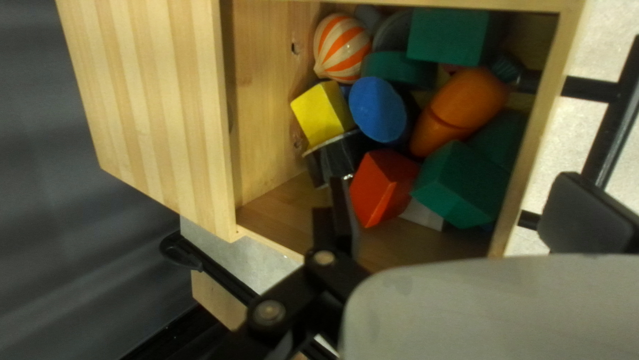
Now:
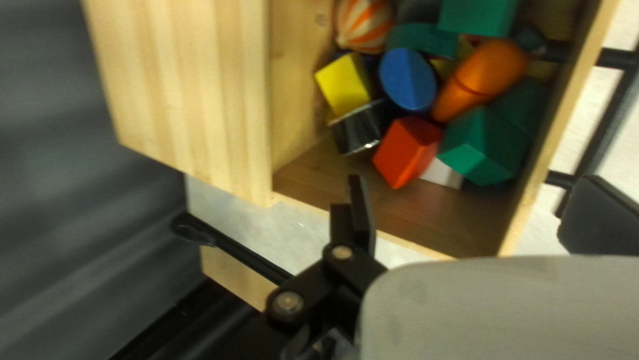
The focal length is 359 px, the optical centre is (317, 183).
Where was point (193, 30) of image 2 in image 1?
[156, 55]
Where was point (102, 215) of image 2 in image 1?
[91, 235]
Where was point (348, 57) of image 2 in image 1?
[321, 85]
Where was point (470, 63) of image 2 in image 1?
[445, 94]
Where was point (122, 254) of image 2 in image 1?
[111, 276]
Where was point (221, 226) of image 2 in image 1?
[210, 251]
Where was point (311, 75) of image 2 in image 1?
[287, 104]
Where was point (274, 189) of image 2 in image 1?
[238, 221]
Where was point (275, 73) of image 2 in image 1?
[242, 100]
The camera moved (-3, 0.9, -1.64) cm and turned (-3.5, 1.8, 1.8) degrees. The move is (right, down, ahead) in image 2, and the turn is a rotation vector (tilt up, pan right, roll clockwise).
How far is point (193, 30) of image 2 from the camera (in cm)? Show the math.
In image 1: (156, 55)
Lens distortion: small
Corrected for the turn = (156, 55) rotated by (3.5, -1.8, -1.8) degrees = (134, 33)
Disparity in x = 134 - 193 = -59 px
Pixels from centre = 134 - 317 = -183 px
Depth = (focal length × move right - pixels from centre × move ahead) / disparity = (359 × (-3) - (-183) × (-1.64)) / (-59) = (-1077 - 300.12) / (-59) = -1377.12 / (-59) = 23.3 cm
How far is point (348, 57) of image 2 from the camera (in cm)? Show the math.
In image 1: (321, 85)
Lens distortion: small
Corrected for the turn = (321, 85) rotated by (3.5, -1.8, -1.8) degrees = (306, 61)
Disparity in x = 306 - 348 = -42 px
Pixels from centre = 306 - 317 = -11 px
Depth = (focal length × move right - pixels from centre × move ahead) / disparity = (359 × (-3) - (-11) × (-1.64)) / (-42) = (-1077 - 18.04) / (-42) = -1095.04 / (-42) = 26.1 cm
